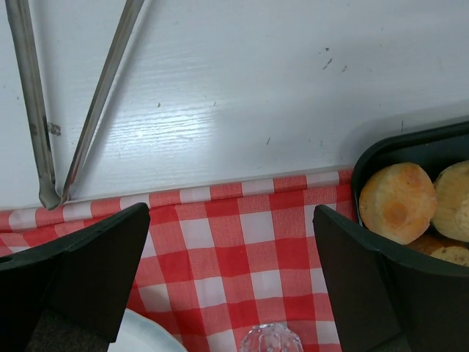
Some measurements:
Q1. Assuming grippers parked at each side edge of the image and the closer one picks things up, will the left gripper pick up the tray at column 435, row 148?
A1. no

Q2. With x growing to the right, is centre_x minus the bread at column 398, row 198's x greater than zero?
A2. no

